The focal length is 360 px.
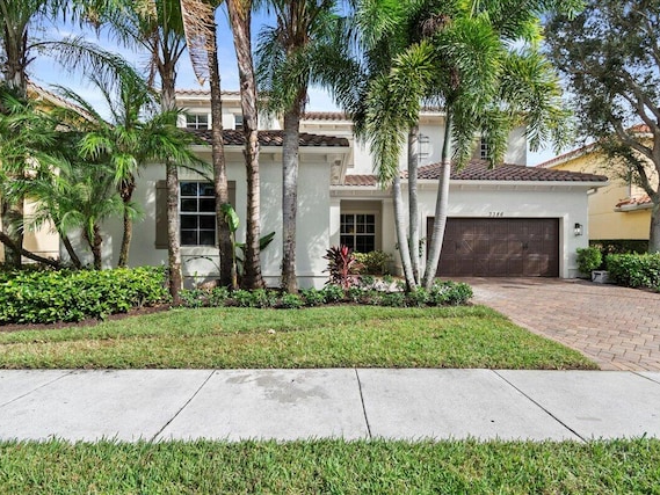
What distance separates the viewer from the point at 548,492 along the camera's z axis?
2.44 m

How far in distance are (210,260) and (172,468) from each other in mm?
7583

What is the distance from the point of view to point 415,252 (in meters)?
8.68

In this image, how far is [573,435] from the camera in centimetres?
318

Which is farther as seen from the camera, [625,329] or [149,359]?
[625,329]

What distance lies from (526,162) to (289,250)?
16449mm

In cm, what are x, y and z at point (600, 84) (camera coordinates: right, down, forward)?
(947, -574, 1283)

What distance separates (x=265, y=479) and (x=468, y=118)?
7.80 metres

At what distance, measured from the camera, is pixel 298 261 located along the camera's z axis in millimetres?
10360

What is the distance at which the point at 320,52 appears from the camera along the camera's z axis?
7.76m

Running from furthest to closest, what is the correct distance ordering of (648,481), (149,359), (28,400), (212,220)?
(212,220), (149,359), (28,400), (648,481)

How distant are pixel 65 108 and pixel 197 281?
503cm

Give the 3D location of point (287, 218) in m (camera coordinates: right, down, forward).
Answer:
(-1.05, -0.70, 8.76)

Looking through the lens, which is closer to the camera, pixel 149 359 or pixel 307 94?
pixel 149 359

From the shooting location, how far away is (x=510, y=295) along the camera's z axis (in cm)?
1035

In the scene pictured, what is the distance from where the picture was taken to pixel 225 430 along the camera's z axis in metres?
3.21

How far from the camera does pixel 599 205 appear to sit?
20.5 meters

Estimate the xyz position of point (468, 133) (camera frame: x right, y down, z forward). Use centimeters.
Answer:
(321, -265, 847)

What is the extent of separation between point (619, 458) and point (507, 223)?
12.6 meters

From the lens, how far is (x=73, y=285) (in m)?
6.69

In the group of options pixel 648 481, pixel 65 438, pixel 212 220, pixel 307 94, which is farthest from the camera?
pixel 212 220

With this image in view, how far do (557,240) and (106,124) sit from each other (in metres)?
15.3

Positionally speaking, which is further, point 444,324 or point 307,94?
point 307,94
